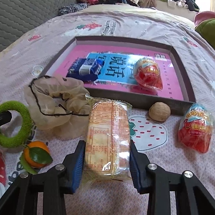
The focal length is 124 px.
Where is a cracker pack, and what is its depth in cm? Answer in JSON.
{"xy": [107, 134], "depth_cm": 10.5}
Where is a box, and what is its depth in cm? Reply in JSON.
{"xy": [139, 103], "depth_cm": 18.8}
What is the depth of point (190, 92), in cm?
18.5
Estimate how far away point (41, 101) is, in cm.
13.9
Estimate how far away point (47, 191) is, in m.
0.051
